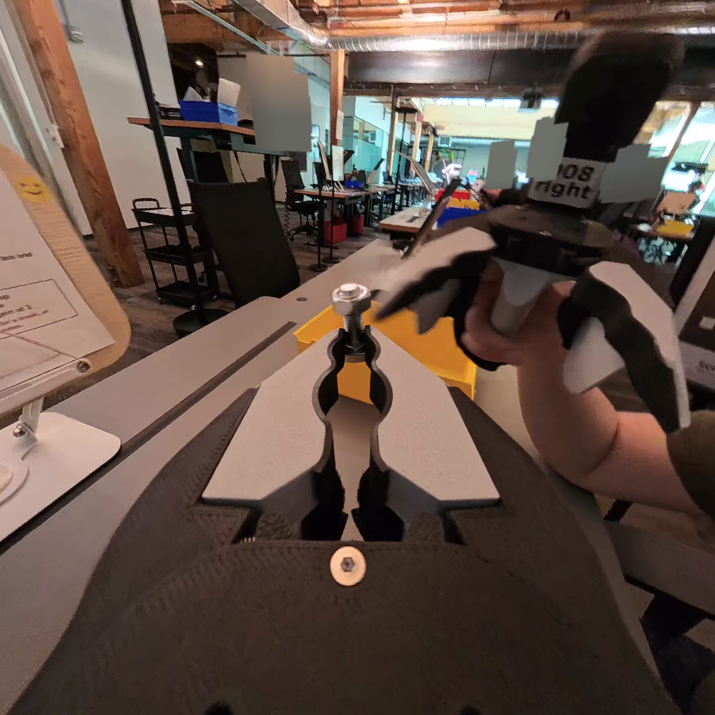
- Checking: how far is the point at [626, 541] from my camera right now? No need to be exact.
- approximately 0.4 m
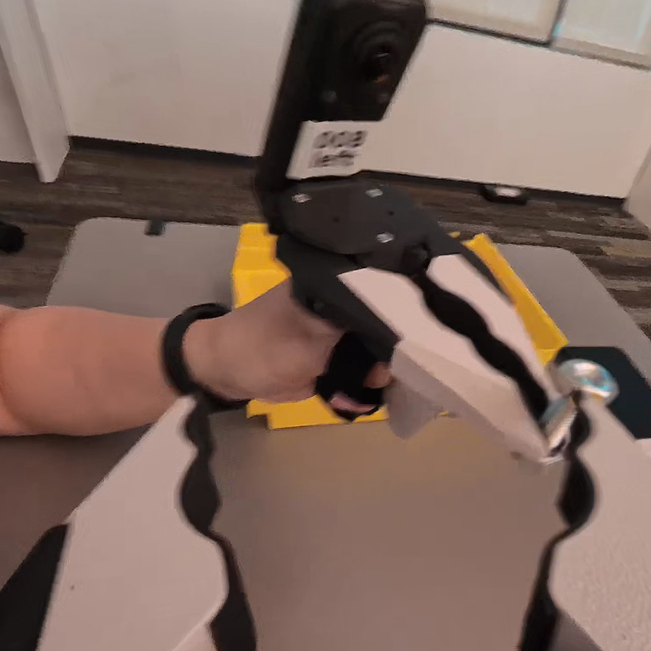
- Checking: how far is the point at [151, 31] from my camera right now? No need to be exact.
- approximately 2.6 m
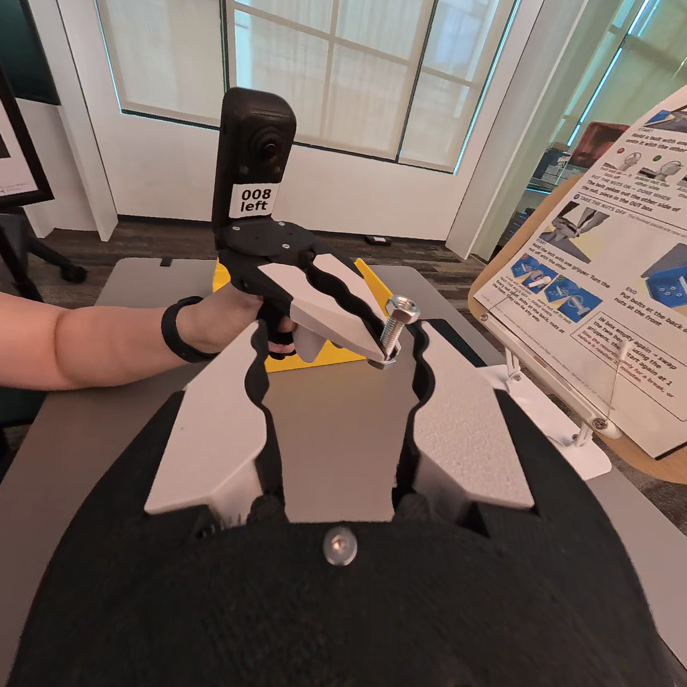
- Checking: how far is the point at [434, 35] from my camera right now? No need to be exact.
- approximately 2.4 m
